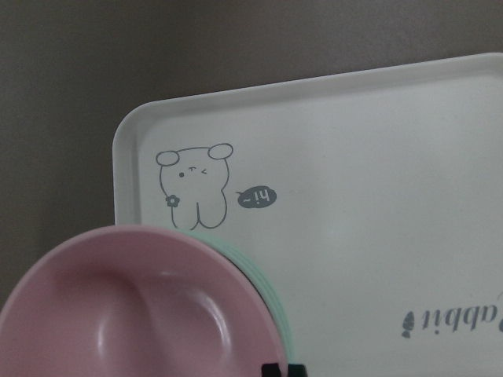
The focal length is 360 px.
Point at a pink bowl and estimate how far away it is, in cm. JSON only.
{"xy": [134, 313], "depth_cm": 22.1}
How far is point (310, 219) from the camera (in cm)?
25.7
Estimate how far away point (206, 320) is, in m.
0.221
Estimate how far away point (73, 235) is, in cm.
28.0
